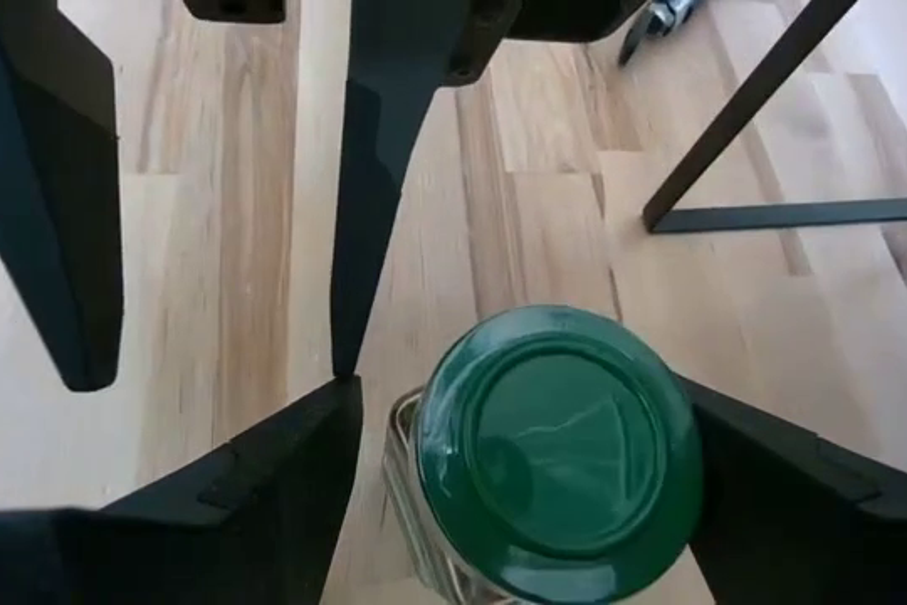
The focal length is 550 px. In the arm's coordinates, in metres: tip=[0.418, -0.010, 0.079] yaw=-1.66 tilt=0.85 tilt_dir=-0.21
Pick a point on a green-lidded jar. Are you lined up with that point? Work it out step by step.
Green-lidded jar: pixel (553, 441)
Going straight down, the gripper lands at: (509, 396)
Gap right in the picture: about 0.000 m
Gap up in the picture: about -0.015 m
Picture right, in the arm's axes = (cos(yaw), sin(yaw)) = (cos(-1.66), sin(-1.66)) = (-0.089, -0.996)
Picture up, in the arm's axes = (-sin(yaw), cos(yaw)) = (0.996, -0.089)
Move = gap right * picture right + gap up * picture up = 0.000 * (-0.089, -0.996) + (-0.015) * (0.996, -0.089) = (-0.015, 0.001) m
Target = tip + move = (0.418, -0.010) + (-0.015, 0.001) = (0.403, -0.009) m
Distance to move = sqrt((-0.015)^2 + 0.001^2) = 0.015 m
Lined up (within 0.02 m)? 0.015 < 0.02, so yes
